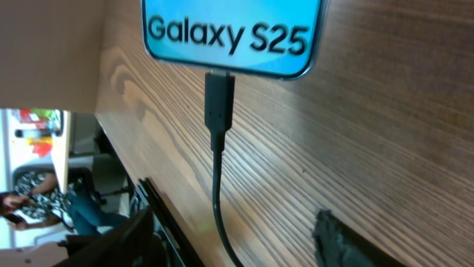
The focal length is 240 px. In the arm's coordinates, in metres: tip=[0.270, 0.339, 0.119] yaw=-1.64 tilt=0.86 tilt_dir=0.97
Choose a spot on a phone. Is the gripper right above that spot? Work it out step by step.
Phone: pixel (254, 37)
Spot straight below the gripper: (353, 174)
Error right in the image: about 0.013 m (as if seen from straight overhead; perspective puts the point's pixel left of the landing spot)
Error up in the image: about 0.067 m
Image right, in the arm's axes = (cos(yaw), sin(yaw)) = (cos(-1.64), sin(-1.64)) = (-0.069, -0.998)
Image up, in the arm's axes = (-sin(yaw), cos(yaw)) = (0.998, -0.069)
Move = error right * image right + error up * image up = 0.013 * (-0.069, -0.998) + 0.067 * (0.998, -0.069) = (0.066, -0.018) m
Target = tip + move = (0.270, 0.339) + (0.066, -0.018) = (0.336, 0.321) m
Length of the move = sqrt(0.066^2 + (-0.018)^2) = 0.068 m
Lined up (within 0.02 m)? 0.068 >= 0.02, so no
